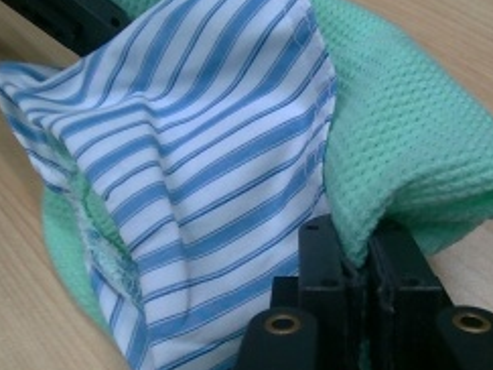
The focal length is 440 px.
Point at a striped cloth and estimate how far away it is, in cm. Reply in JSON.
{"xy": [179, 125], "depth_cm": 11.8}
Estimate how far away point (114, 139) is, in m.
0.103
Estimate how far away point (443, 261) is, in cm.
13.7
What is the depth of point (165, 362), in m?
0.093
